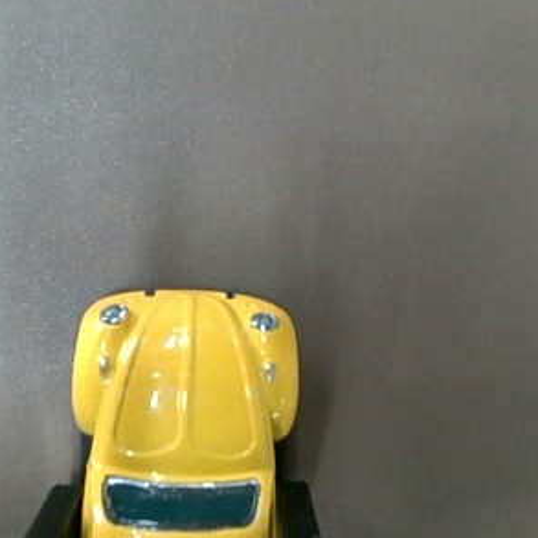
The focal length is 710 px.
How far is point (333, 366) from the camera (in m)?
0.166
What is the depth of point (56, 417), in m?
0.163
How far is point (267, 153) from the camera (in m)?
0.163
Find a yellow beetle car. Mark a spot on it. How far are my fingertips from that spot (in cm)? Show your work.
Where the fingertips would meet: at (177, 521), depth ≈ 16.4 cm
Yellow beetle car: at (186, 373), depth ≈ 13.5 cm
Forward = object depth - fingertip depth = 13.5 - 16.4 = -2.9 cm
Right of the fingertips ≈ 0.4 cm
Down from the fingertips ≈ -3.9 cm
Total distance = √(forward² + right² + down²) = √((-2.9)² + 0.4² + (-3.9)²) = 4.9 cm
